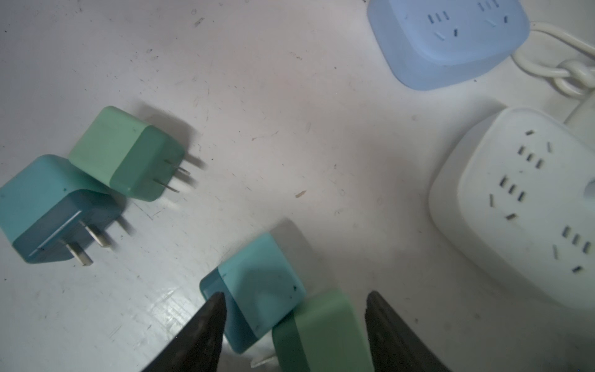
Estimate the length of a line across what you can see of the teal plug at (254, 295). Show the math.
Real span ~ 4.1 cm
Edges: (227, 259), (276, 325)
Span in pixels = sqrt((276 - 227)**2 + (325 - 259)**2) = 82 px
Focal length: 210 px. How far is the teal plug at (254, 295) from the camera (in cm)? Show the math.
Depth = focal length * real span / span in pixels = 210 * 4.1 / 82 = 10.5 cm
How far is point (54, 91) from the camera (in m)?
0.152
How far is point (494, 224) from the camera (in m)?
0.119
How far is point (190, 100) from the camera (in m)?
0.156
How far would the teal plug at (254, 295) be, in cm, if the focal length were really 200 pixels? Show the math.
Depth = focal length * real span / span in pixels = 200 * 4.1 / 82 = 10.0 cm
